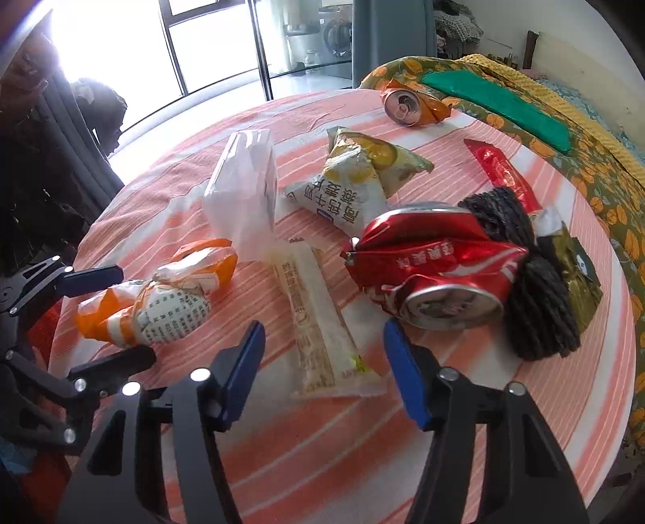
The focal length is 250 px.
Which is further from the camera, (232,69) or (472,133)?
(232,69)

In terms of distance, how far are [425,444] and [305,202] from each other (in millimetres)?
169

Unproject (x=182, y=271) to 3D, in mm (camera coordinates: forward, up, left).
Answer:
(112, -3, 71)

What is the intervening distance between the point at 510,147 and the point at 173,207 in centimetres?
43.3

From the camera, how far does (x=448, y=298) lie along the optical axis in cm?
9.8

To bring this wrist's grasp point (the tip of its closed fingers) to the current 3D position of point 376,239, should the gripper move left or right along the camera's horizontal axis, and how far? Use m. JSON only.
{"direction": "right", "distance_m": 0.025}

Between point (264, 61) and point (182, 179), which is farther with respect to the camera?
point (264, 61)

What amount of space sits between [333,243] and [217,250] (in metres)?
0.077

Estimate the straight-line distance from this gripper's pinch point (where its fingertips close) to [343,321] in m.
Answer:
0.014

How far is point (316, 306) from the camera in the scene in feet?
0.471

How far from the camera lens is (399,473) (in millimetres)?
87

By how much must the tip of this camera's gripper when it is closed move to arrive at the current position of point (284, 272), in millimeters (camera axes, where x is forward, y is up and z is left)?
(29, 33, 25)

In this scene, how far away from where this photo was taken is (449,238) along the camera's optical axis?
0.108 m

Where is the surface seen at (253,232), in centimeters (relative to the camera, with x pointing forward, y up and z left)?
(14.0, 2.0, 4.0)

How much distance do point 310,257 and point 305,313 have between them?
0.132 ft

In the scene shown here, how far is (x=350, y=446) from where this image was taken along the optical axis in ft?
0.322

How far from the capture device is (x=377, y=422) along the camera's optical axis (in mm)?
104

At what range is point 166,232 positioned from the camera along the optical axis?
189mm

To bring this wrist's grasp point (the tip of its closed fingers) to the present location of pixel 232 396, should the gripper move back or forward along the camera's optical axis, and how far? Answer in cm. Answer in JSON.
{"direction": "back", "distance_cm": 5.9}

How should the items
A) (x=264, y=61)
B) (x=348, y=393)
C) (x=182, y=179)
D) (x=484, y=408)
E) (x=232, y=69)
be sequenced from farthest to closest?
1. (x=232, y=69)
2. (x=264, y=61)
3. (x=182, y=179)
4. (x=348, y=393)
5. (x=484, y=408)

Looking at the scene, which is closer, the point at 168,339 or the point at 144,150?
the point at 168,339

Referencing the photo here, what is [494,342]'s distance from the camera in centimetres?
11.9

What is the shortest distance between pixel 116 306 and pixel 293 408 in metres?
0.111

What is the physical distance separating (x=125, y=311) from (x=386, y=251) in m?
0.138

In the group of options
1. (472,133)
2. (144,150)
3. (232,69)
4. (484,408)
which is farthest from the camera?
(232,69)

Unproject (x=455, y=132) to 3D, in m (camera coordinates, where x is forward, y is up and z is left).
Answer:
(0.260, 0.179, -0.178)

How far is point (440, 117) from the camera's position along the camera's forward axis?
254 millimetres
